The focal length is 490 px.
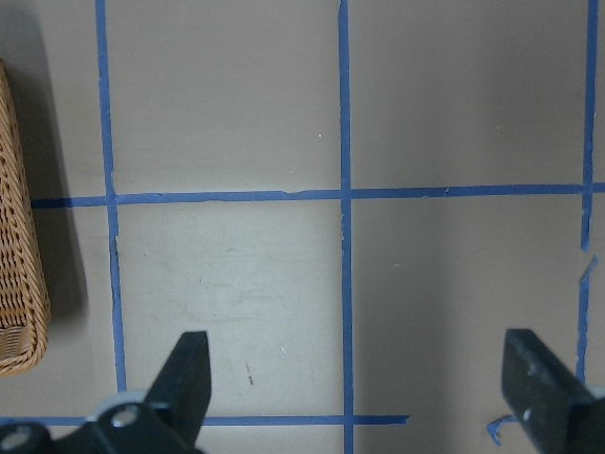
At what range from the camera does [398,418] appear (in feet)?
1.665

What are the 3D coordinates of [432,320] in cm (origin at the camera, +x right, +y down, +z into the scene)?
(13.2, 9.5, 49.4)

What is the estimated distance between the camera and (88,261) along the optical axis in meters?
0.509

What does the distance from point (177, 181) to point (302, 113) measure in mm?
141

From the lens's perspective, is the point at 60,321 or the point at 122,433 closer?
the point at 122,433

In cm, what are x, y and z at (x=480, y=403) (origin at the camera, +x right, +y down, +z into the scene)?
(18.4, 18.2, 50.1)

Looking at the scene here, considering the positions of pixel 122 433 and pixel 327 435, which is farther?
pixel 327 435

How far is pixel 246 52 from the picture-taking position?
0.476 metres

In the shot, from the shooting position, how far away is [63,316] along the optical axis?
517mm

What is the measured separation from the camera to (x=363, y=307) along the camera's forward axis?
49.7cm

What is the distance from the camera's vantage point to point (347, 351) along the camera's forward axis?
0.503 metres

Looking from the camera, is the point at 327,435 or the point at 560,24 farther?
the point at 327,435

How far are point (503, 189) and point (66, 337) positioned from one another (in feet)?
1.544

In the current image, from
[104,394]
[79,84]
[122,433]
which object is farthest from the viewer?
[104,394]

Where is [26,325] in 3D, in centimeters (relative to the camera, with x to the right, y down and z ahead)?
(-28.0, 10.0, 50.7)

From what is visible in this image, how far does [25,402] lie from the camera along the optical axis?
53.0 centimetres

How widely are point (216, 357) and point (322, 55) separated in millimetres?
322

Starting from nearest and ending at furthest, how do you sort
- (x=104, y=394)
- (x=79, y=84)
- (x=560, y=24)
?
(x=560, y=24)
(x=79, y=84)
(x=104, y=394)

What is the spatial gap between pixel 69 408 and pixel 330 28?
473 mm

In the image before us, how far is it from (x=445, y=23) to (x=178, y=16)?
25.6 centimetres

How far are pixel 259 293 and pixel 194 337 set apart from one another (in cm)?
36.5

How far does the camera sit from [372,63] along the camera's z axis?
0.470 m

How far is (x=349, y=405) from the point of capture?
0.509 metres
